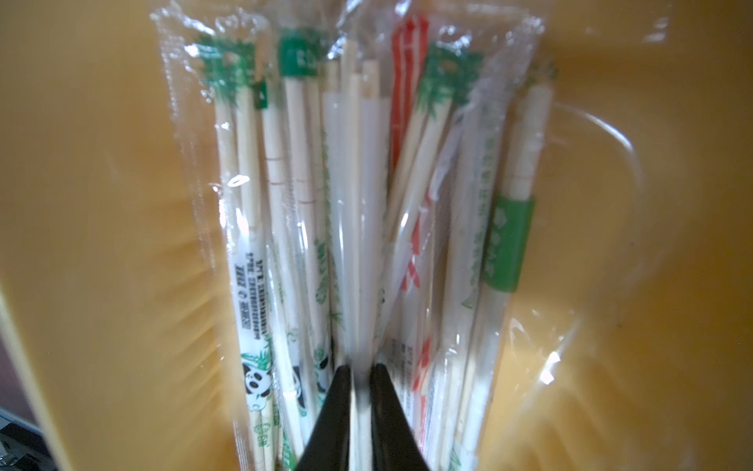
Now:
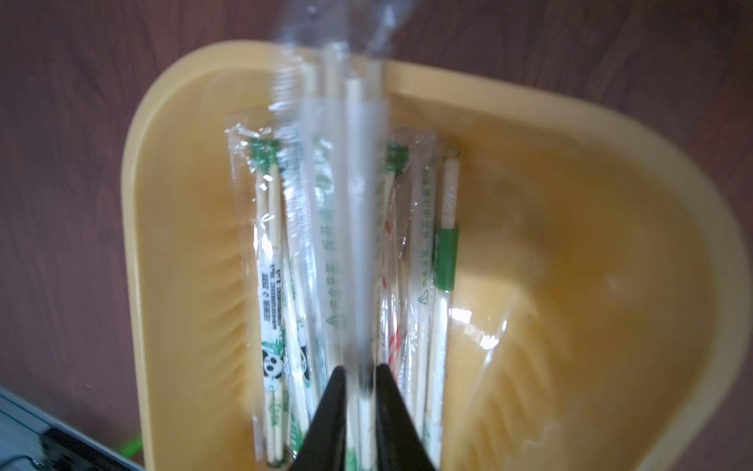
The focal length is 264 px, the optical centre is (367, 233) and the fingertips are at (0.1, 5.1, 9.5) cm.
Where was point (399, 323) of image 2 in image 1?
[431, 335]
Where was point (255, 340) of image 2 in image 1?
[233, 346]
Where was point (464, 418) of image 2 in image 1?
[505, 443]
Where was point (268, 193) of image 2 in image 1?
[236, 139]
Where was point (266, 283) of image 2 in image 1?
[243, 279]
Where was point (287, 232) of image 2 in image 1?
[270, 205]
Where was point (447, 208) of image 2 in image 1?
[524, 167]
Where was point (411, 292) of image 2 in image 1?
[452, 293]
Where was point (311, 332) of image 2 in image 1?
[307, 346]
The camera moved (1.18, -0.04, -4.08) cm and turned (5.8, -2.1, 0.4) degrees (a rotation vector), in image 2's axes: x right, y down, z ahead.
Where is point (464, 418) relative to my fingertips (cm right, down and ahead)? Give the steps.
Match in image 1: (505, 443)
Lens distortion: small
Without the rotation = (505, 443) rotated by (-5.8, 2.1, -0.4) degrees = (533, 495)
Disparity in y = 495 - 418 = 77 px
Pixels from centre = 495 - 233 = 262 px
Depth = (focal length * move down - pixels from centre * move ahead) / disparity = (264 * (-0.04) - 262 * (-4.08)) / 77 = (-10.56 - (-1068.96)) / 77 = 1058.4 / 77 = 13.7 cm
Right of the camera ≈ 5.1 cm
Down from the camera ≈ 9.0 cm
From the fingertips = (right, down, depth) - fingertips = (5.1, 9.0, 13.7) - (0.1, 5.1, 9.5) = (5.0, 3.9, 4.2) cm
Between the fingers? no
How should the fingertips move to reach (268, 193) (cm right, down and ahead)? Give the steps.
Match in image 1: (236, 139)
Lens distortion: small
Without the rotation = (236, 139) rotated by (-5.8, 2.1, -0.4) degrees = (251, 170)
Disparity in y = 170 - 193 = -23 px
Pixels from centre = 170 - 233 = -63 px
Depth = (focal length * move down - pixels from centre * move ahead) / disparity = (264 * (-0.04) - (-63) * (-4.08)) / (-23) = (-10.56 - 257.04) / (-23) = -267.6 / (-23) = 11.6 cm
Right of the camera ≈ -4.4 cm
Down from the camera ≈ -1.6 cm
From the fingertips = (right, down, depth) - fingertips = (-4.4, -1.6, 11.6) - (0.1, 5.1, 9.5) = (-4.5, -6.7, 2.1) cm
Between the fingers? no
